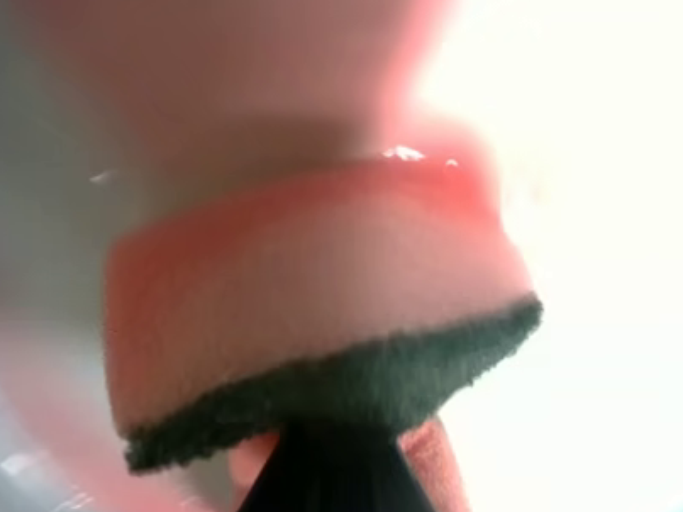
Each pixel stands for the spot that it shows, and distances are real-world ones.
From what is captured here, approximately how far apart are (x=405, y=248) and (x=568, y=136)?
2.9 cm

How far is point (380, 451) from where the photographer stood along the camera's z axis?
3.02 inches

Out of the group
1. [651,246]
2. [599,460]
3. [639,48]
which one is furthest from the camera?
[599,460]

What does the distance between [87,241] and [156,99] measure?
0.084 feet

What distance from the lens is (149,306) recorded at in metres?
0.09

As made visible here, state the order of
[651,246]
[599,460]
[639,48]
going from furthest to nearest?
[599,460], [651,246], [639,48]

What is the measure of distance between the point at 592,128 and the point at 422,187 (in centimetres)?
2.6

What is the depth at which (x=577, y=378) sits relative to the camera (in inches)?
4.35

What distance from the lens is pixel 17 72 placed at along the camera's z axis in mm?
74

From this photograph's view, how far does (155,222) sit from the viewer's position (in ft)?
0.28

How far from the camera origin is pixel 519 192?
8.7 centimetres

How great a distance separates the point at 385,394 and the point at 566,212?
4.1cm

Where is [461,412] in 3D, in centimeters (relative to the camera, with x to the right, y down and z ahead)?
(2.4, 3.1, 11.2)

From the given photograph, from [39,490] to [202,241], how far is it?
0.214 feet

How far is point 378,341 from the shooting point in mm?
80

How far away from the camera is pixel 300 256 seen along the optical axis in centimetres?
8.2

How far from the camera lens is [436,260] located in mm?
82

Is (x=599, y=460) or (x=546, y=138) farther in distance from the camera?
(x=599, y=460)

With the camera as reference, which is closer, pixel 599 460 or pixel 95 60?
pixel 95 60

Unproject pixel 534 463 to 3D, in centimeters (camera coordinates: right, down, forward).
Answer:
(4.3, 4.6, 12.4)

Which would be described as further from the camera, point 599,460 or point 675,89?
point 599,460

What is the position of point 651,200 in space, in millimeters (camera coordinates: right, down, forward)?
(50, -9, 88)

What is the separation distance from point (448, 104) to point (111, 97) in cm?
4.8
